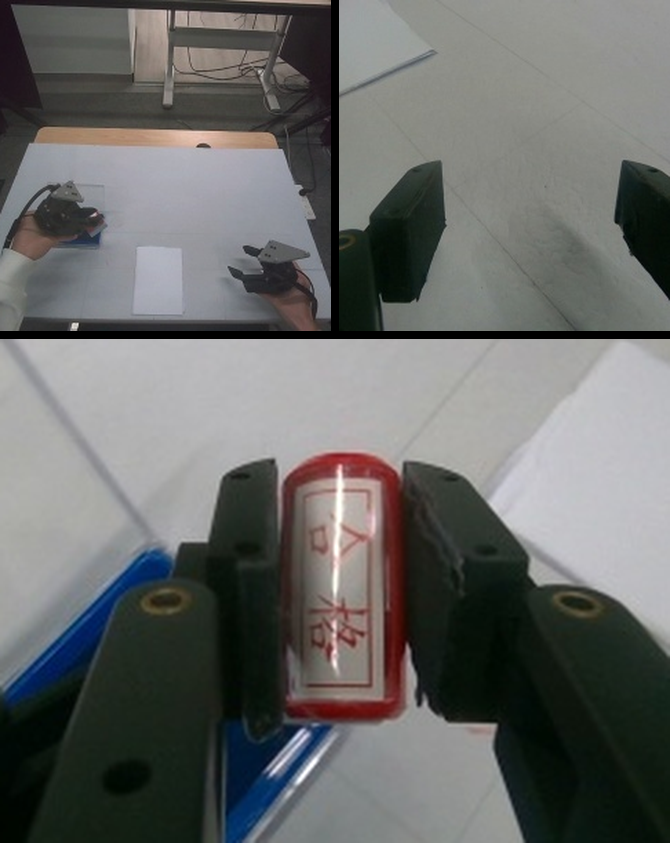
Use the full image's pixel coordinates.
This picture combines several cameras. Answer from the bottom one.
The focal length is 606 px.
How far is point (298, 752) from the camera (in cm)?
17.8
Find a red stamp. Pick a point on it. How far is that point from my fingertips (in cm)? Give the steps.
Where the fingertips would meet: at (324, 544), depth: about 10.8 cm
Red stamp: at (343, 591), depth: about 10.3 cm
Ahead = object depth - fingertip depth = 10.3 - 10.8 = -0.5 cm
Right of the fingertips: about 0.3 cm
Down from the fingertips: about 0.8 cm
Straight-line distance = sqrt(ahead^2 + right^2 + down^2) = sqrt((-0.5)^2 + 0.3^2 + 0.8^2) = 1.0 cm
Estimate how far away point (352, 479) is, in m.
0.11
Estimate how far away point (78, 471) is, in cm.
22.6
